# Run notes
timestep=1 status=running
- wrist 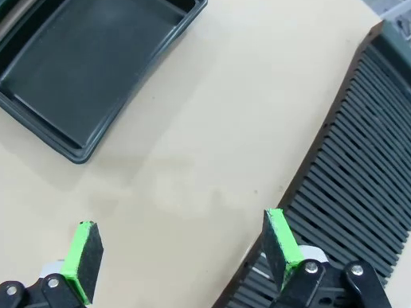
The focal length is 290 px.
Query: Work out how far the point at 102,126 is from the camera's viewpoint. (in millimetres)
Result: 208
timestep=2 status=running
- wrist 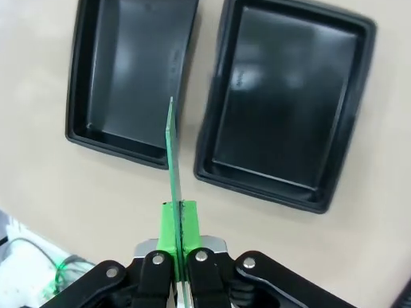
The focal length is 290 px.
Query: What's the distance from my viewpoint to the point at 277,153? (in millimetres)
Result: 286
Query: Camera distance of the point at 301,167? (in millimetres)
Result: 282
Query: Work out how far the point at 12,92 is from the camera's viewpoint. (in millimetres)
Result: 361
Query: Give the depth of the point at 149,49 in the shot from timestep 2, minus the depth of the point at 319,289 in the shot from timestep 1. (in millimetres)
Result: 206
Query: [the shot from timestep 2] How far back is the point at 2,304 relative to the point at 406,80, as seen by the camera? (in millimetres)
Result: 244
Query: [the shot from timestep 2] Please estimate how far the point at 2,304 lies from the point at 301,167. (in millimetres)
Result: 677
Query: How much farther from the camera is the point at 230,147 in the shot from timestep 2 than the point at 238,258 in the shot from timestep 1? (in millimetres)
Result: 42
